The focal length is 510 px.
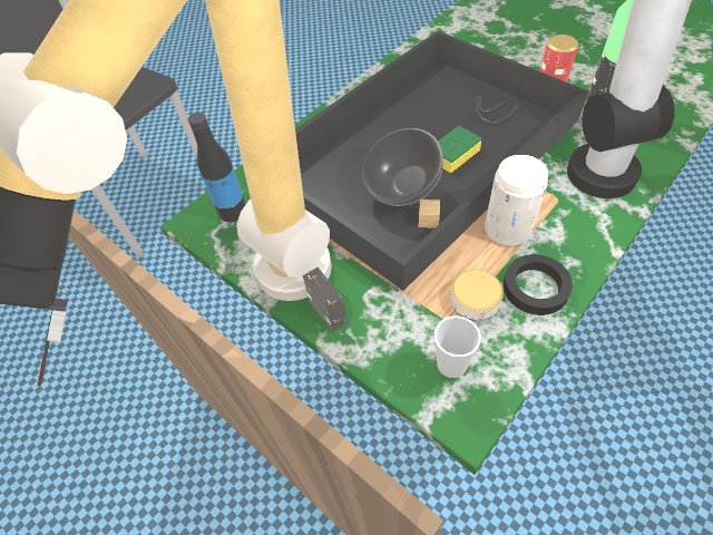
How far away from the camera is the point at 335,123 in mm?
1133

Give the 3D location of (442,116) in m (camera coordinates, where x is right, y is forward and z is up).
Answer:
(0.198, 1.169, 0.346)

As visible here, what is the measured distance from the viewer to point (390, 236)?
97.0 cm

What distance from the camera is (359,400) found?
1.43 m

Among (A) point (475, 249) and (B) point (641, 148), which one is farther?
(B) point (641, 148)

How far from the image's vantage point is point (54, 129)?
0.48 metres

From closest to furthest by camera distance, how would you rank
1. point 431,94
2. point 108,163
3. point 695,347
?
point 108,163
point 431,94
point 695,347

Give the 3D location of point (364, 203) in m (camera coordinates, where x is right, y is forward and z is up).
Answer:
(0.017, 1.025, 0.129)

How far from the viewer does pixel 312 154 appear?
3.683 feet

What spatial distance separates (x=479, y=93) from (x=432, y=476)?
3.140 feet

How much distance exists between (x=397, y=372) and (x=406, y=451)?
0.62 meters

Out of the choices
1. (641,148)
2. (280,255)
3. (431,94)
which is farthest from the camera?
(431,94)

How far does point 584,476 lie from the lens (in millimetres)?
1277

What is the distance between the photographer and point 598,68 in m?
1.04

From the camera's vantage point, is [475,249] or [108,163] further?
[475,249]

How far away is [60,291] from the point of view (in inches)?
68.13

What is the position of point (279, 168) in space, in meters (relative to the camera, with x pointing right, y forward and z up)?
(-0.107, 0.705, 0.136)

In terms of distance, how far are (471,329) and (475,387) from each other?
100 mm

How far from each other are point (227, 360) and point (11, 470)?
1196 millimetres

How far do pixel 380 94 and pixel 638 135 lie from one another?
1.851ft

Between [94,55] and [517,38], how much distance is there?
1164 mm

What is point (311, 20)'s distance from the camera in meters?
2.67
